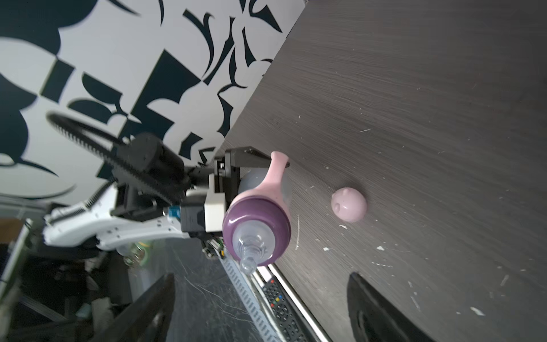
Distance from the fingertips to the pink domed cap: 33.1 centimetres.
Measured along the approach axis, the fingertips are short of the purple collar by 7.0 centimetres.
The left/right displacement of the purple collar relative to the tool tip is 0.7 centimetres left.
